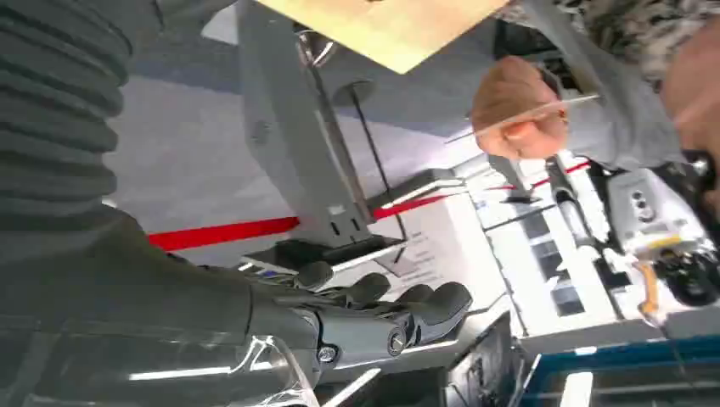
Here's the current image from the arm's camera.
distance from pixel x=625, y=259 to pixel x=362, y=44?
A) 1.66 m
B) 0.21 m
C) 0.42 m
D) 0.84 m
A)
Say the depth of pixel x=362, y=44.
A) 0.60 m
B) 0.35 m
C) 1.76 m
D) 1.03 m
A)
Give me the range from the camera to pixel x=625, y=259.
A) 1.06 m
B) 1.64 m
B)
